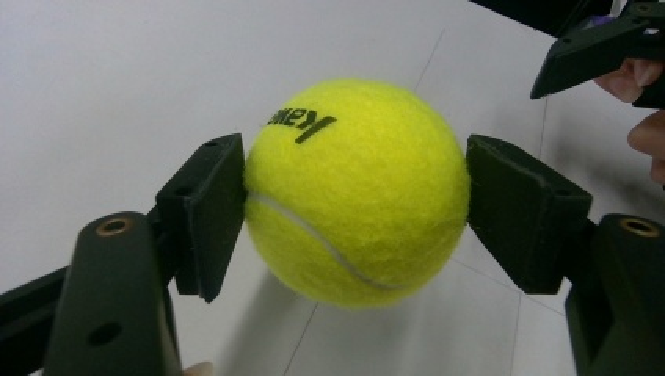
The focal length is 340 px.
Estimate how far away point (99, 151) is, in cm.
16.6
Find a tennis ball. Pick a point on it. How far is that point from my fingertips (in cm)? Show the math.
Where the fingertips would meet: at (347, 173), depth ≈ 10.8 cm
Tennis ball: at (356, 176), depth ≈ 6.7 cm
Ahead = object depth − fingertip depth = 6.7 − 10.8 = -4.1 cm
Right of the fingertips ≈ 0.0 cm
Down from the fingertips ≈ 0.2 cm
Straight-line distance = √(ahead² + right² + down²) = √((-4.1)² + 0.0² + 0.2²) = 4.1 cm
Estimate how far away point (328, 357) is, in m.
0.141
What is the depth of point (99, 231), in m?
0.071
